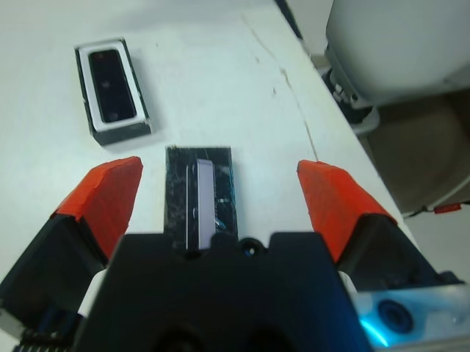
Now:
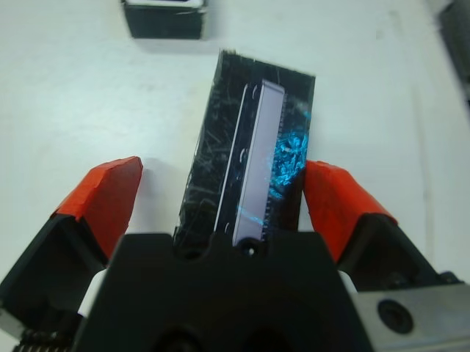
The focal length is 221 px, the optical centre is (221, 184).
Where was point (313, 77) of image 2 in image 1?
[229, 148]
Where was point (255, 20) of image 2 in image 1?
[185, 108]
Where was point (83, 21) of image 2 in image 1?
[62, 142]
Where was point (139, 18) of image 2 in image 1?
[104, 135]
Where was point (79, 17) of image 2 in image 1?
[59, 140]
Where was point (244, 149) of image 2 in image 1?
[195, 208]
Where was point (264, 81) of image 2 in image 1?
[197, 160]
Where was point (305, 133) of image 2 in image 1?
[231, 186]
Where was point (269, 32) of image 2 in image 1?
[197, 114]
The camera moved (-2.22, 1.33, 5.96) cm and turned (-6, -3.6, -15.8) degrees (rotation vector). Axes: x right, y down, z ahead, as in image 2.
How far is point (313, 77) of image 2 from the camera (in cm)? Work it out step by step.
Same point in image 1: (229, 148)
Lens distortion: small
Without the rotation = (229, 148) rotated by (6, 3.6, 15.8) degrees = (256, 129)
Disparity in x = 256 - 313 = -57 px
Pixels from centre = 256 - 221 = 35 px
Depth = (focal length · move right - pixels from centre · move ahead) / disparity = (221 · (-2.22) - 35 · 5.96) / (-57) = (-490.62 - 208.6) / (-57) = -699.22 / (-57) = 12.3 cm
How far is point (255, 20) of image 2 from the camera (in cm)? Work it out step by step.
Same point in image 1: (185, 108)
Lens distortion: small
Without the rotation = (185, 108) rotated by (6, 3.6, 15.8) degrees = (224, 76)
Disparity in y = 76 - 20 = 56 px
Pixels from centre = 76 - 184 = -108 px
Depth = (focal length · move down - pixels from centre · move ahead) / disparity = (221 · 1.33 - (-108) · 5.96) / 56 = (293.93 - (-643.68)) / 56 = 937.61 / 56 = 16.7 cm
